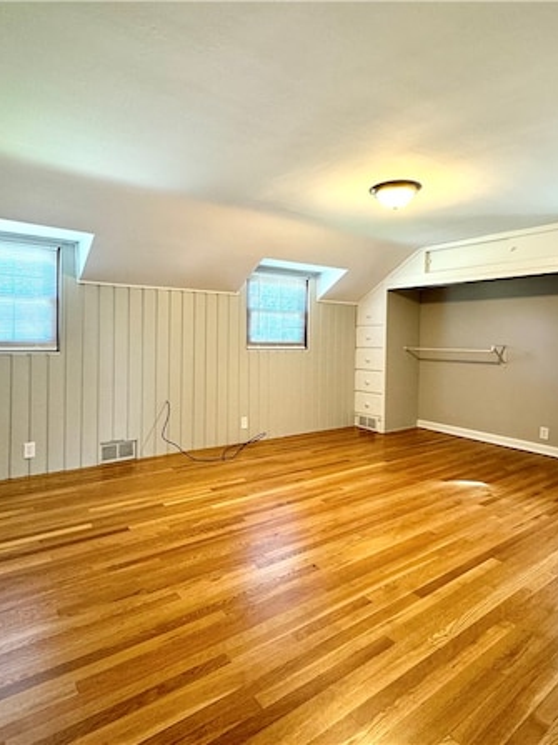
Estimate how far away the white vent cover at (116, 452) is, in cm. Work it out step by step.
Edge pixels: (99, 453), (136, 448)
True span ≈ 37.5 cm
Span in the image = √((136 - 99)² + (453 - 448)²) = 37 px
Focal length ≈ 430 px
Distance = focal length · true span / span in the image = 430 · 37.5 / 37 = 435.8 cm
